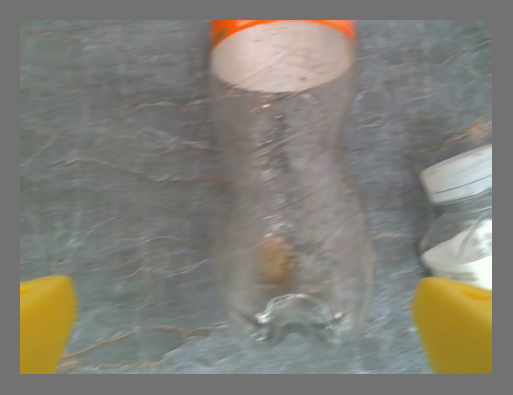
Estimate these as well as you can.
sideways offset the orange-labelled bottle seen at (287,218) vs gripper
right: 1.7 centimetres

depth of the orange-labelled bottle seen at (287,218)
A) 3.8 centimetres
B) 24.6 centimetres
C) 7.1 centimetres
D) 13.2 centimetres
D) 13.2 centimetres

